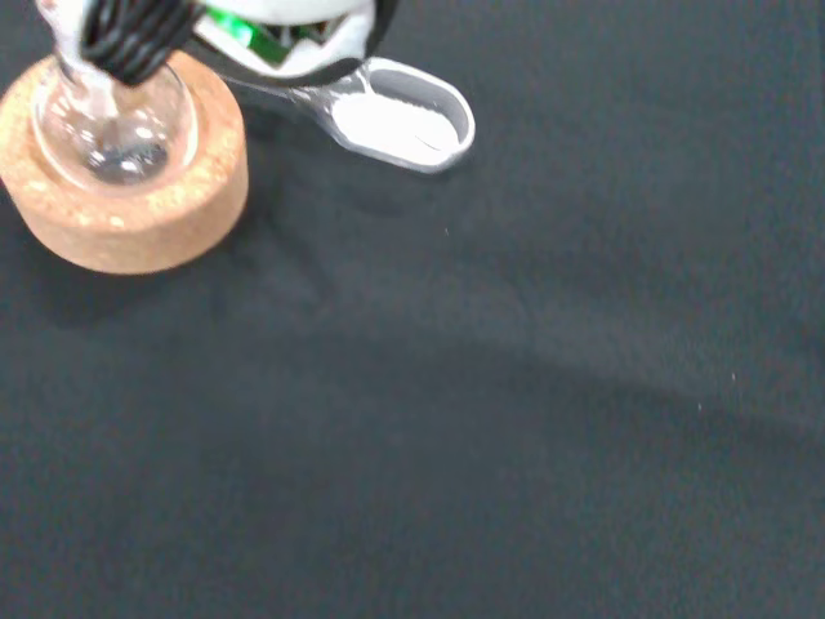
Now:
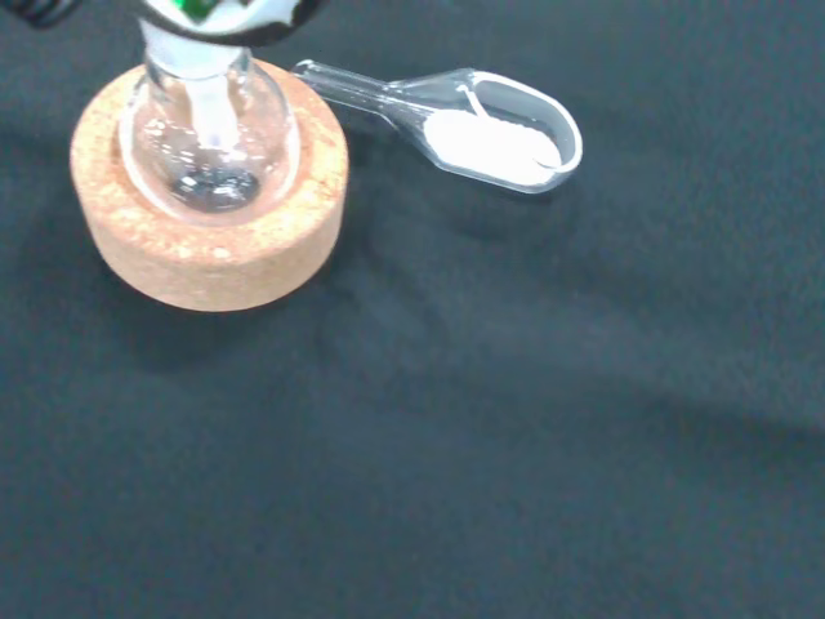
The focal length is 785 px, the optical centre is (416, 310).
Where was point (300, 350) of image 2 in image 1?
[199, 309]
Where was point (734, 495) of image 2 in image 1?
[583, 446]
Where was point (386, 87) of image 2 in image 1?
hidden
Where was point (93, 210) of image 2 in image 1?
[7, 182]
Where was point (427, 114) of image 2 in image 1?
[334, 98]
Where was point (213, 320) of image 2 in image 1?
[121, 281]
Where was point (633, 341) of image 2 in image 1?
[508, 307]
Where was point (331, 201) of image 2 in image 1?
[224, 177]
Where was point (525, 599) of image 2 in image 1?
[379, 528]
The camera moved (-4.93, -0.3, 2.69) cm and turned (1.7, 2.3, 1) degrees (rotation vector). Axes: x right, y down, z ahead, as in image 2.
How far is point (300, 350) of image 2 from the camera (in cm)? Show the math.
Same point in image 1: (199, 309)
Lens distortion: small
Corrected for the turn = (199, 309) rotated by (-1.7, -2.3, -1) degrees = (165, 337)
Disparity in x = 165 - 300 = -135 px
Pixels from centre = 165 - 416 = -251 px
Depth = (focal length * move right - pixels from centre * move ahead) / disparity = (785 * (-4.93) - (-251) * 2.69) / (-135) = (-3870.05 - (-675.19)) / (-135) = -3194.86 / (-135) = 23.7 cm
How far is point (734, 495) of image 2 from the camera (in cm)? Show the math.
Same point in image 1: (583, 446)
Lens distortion: small
Corrected for the turn = (583, 446) rotated by (-1.7, -2.3, -1) degrees = (554, 466)
Disparity in x = 554 - 734 = -180 px
Pixels from centre = 554 - 416 = 138 px
Depth = (focal length * move right - pixels from centre * move ahead) / disparity = (785 * (-4.93) - 138 * 2.69) / (-180) = (-3870.05 - 371.22) / (-180) = -4241.27 / (-180) = 23.6 cm
